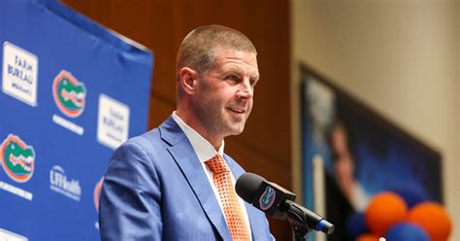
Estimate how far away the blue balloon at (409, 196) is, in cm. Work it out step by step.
Opposite edges: (388, 189), (428, 199)
True size across the view ≈ 32.5 cm
Size in pixels = sqrt((428 - 388)^2 + (199 - 189)^2) = 41 px
Focal length ≈ 1650 px
Distance from the camera = focal length * true size / size in pixels = 1650 * 32.5 / 41 = 1307.9 cm
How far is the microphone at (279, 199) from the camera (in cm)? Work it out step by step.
Opposite edges: (236, 180), (333, 231)
True size across the view ≈ 31.2 cm
Size in pixels = sqrt((333 - 236)^2 + (231 - 180)^2) = 110 px
Distance from the camera = focal length * true size / size in pixels = 1650 * 31.2 / 110 = 468.0 cm
